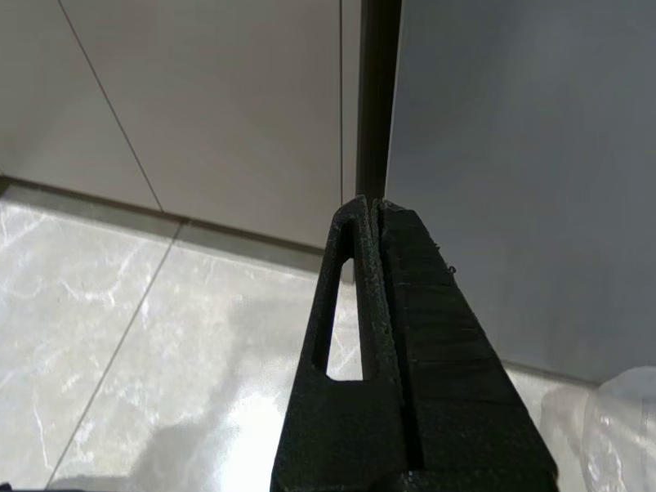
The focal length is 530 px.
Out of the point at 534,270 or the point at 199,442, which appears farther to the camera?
the point at 199,442

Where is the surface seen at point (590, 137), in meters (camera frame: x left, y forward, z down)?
(-0.210, 0.417, -0.087)

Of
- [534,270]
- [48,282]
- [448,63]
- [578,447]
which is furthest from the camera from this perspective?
[48,282]

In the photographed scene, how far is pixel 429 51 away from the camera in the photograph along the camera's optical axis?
39.9 centimetres

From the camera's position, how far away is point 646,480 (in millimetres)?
692

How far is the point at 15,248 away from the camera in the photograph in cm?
100.2

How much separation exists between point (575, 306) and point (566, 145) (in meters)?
0.270

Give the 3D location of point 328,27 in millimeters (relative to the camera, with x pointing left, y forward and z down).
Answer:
(0, 506, -212)

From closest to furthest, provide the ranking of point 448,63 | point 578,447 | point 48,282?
point 448,63 < point 578,447 < point 48,282

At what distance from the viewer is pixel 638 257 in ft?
1.705

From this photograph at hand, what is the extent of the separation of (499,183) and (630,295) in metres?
0.223

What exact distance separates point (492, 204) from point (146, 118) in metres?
0.463

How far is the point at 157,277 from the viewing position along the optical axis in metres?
0.966

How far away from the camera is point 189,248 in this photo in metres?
0.991

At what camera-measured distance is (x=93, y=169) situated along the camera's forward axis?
2.800ft

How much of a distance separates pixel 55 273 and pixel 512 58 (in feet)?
2.932

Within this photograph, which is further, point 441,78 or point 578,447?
point 578,447

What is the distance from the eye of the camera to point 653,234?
0.487m

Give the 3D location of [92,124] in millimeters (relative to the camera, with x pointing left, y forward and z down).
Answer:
(339, 750, -174)

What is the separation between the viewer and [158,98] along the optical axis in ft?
2.171

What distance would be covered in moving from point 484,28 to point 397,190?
21.1cm

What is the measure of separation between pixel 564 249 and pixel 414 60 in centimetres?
27.0

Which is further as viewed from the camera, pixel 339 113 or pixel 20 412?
pixel 20 412
